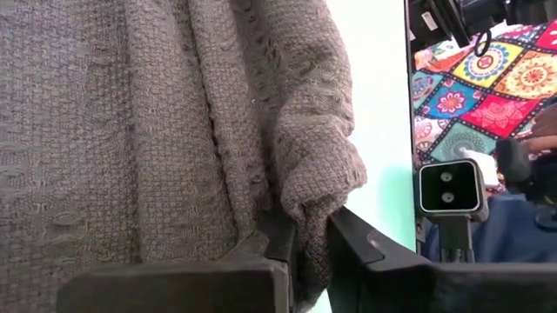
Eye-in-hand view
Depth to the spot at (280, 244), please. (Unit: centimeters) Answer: The depth is 7 centimeters.
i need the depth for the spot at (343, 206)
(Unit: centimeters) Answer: I'd say 9 centimeters.
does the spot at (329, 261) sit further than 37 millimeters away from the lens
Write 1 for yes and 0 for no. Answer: 1
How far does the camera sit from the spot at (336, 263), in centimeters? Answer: Maybe 8 centimeters.
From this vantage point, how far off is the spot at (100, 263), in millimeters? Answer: Roughly 95 millimeters.
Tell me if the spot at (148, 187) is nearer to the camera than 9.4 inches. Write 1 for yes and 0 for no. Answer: 1
